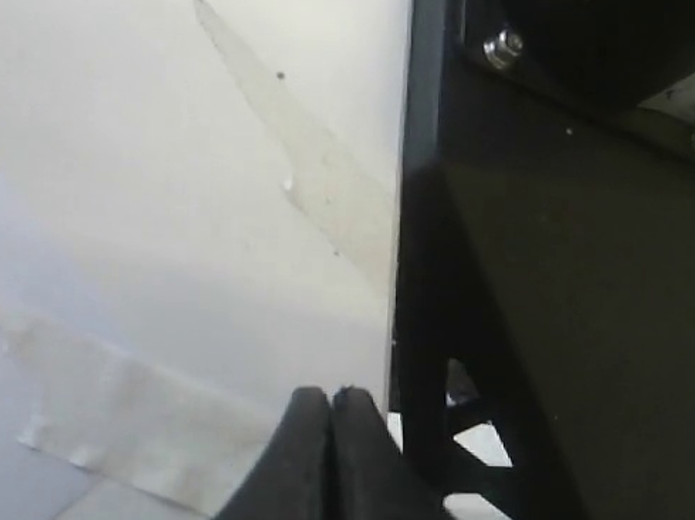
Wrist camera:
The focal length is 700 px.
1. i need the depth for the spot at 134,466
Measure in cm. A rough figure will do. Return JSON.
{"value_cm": 11}
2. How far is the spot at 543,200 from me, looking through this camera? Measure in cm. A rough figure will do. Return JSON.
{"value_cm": 17}
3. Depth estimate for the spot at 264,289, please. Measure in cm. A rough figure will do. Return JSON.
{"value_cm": 13}
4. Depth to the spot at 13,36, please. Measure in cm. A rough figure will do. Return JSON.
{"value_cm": 13}
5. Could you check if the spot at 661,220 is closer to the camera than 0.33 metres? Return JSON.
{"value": true}
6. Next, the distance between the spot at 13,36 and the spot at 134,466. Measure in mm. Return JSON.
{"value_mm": 80}
